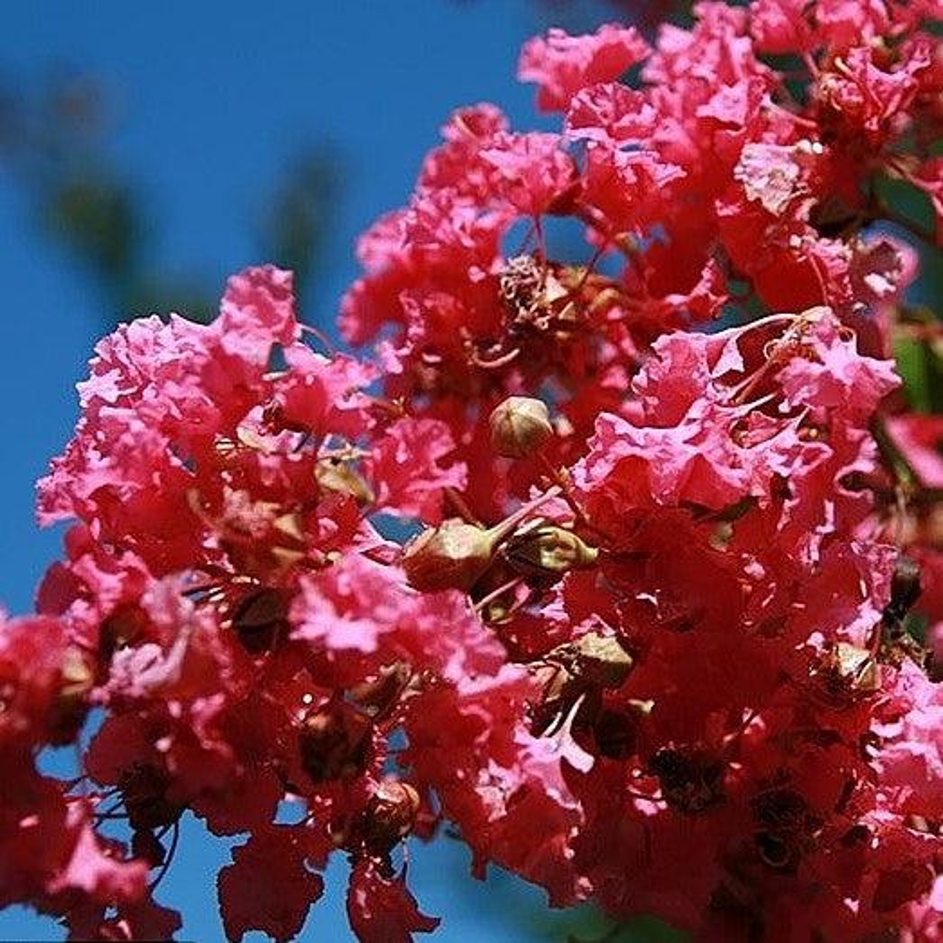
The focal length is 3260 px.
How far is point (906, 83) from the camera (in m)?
0.415
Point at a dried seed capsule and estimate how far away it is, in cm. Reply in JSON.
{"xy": [458, 550], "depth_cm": 35.0}
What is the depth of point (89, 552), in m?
0.346
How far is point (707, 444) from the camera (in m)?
0.353
